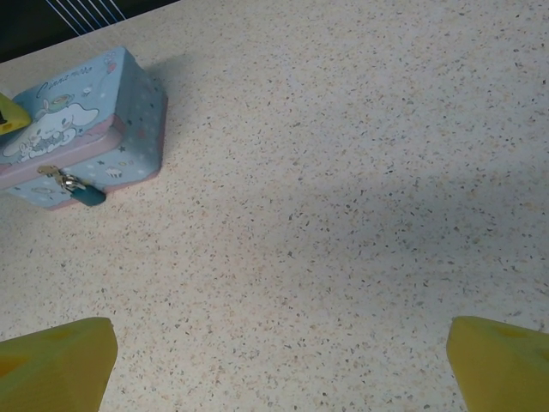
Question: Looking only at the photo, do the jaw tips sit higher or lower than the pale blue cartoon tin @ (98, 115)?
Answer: lower

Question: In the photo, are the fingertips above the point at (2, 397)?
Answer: yes

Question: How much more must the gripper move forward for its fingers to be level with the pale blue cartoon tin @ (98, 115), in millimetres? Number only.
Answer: 256

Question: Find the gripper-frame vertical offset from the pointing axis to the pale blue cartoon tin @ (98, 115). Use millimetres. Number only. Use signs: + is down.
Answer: -12

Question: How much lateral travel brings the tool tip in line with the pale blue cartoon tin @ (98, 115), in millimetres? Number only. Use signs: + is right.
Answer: -172

